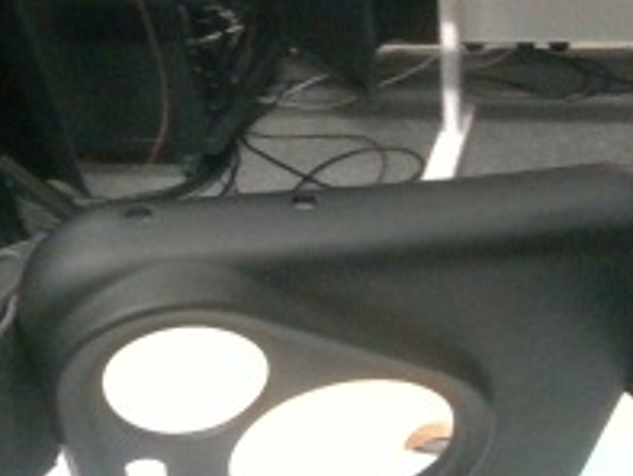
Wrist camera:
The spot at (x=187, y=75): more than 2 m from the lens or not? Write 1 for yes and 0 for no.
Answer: 0
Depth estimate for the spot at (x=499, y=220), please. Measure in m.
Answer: 0.08
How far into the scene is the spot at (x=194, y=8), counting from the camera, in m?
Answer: 1.72
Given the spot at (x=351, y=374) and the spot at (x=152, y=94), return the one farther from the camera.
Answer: spot at (x=152, y=94)
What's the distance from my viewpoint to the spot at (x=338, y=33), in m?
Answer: 1.74
